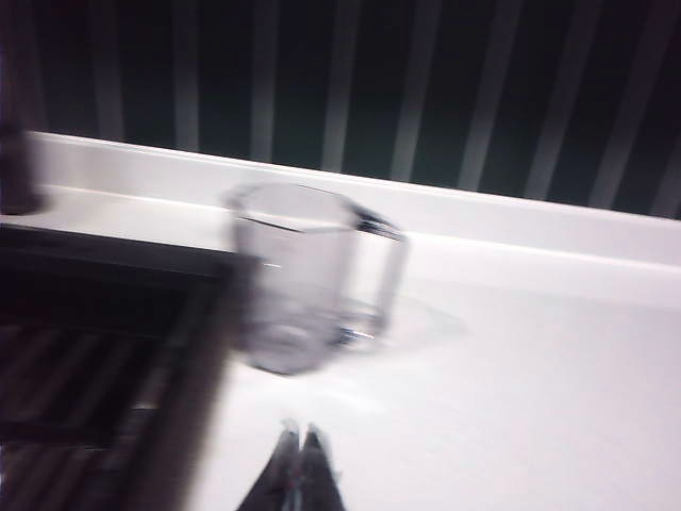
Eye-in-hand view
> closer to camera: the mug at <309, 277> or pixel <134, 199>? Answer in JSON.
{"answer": "mug at <309, 277>"}
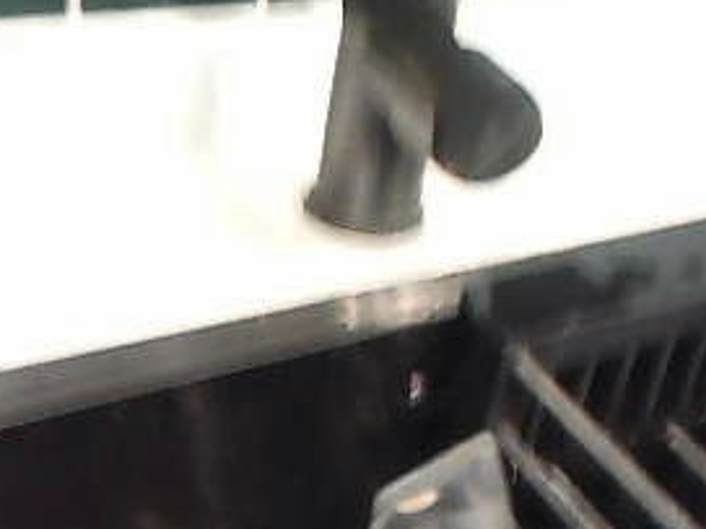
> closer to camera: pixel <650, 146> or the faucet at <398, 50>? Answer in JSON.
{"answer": "faucet at <398, 50>"}
